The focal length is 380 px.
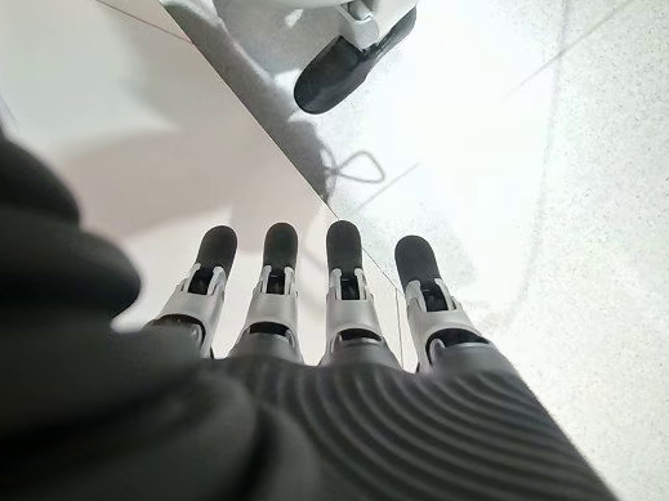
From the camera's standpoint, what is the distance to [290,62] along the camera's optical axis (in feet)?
1.748

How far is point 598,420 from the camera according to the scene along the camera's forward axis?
1.988 feet

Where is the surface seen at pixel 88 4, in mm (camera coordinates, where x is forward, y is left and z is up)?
(270, 190, 192)

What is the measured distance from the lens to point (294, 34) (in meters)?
0.521

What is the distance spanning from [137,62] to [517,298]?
546 millimetres

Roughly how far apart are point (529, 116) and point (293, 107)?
0.306m

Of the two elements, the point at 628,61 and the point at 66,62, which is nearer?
the point at 66,62

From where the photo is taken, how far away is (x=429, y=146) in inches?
21.34

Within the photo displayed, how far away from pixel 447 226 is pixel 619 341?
272 millimetres

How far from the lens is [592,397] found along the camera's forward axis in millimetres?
599

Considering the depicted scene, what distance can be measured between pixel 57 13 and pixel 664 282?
705mm

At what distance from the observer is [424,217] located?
0.566 m

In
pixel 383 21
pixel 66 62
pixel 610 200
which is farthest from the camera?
pixel 610 200

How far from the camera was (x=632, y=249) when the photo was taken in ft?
1.783

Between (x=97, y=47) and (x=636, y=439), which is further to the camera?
(x=636, y=439)

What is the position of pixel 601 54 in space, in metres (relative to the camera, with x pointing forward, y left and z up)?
(0.493, -0.311, 0.232)

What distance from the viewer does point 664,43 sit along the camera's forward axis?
48.2 cm

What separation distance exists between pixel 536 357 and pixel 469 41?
0.439 m

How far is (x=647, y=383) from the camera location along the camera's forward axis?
583mm

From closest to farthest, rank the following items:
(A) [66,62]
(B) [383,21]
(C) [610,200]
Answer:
(A) [66,62] → (B) [383,21] → (C) [610,200]

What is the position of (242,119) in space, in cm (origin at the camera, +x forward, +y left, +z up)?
(42.2, 10.4, 14.9)

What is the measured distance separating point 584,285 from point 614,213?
9.9 centimetres
